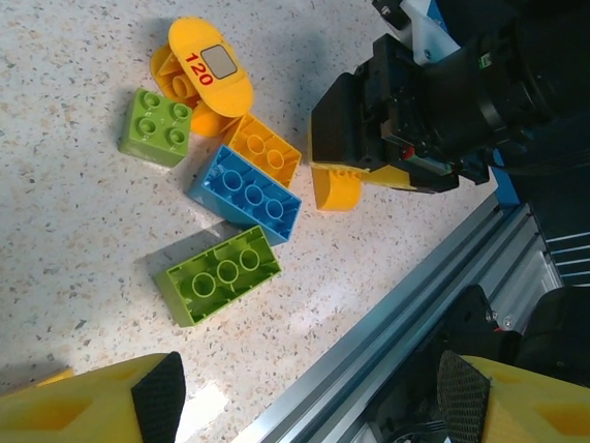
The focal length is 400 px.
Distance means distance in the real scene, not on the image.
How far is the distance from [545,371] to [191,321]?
0.213 meters

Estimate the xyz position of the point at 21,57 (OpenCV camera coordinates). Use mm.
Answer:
(-137, -82, 205)

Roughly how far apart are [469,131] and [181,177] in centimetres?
16.5

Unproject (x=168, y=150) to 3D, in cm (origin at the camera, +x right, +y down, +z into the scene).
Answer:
(-6.8, -3.8, 22.0)

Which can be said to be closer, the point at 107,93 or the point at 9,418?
the point at 9,418

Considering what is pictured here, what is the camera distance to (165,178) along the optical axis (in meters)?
0.236

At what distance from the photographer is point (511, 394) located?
0.067 metres

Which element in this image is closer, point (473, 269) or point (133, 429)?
point (133, 429)

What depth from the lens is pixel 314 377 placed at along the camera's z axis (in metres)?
0.265

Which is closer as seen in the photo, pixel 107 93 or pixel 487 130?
pixel 487 130

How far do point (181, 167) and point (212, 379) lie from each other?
12.4cm

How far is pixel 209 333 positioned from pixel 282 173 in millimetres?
111

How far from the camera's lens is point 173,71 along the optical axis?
0.789ft

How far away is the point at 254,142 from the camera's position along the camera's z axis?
10.19 inches

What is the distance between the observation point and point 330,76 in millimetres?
350

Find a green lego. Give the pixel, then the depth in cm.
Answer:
(219,275), 21.8 cm

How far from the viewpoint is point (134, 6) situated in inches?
9.86

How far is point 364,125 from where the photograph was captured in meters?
0.236
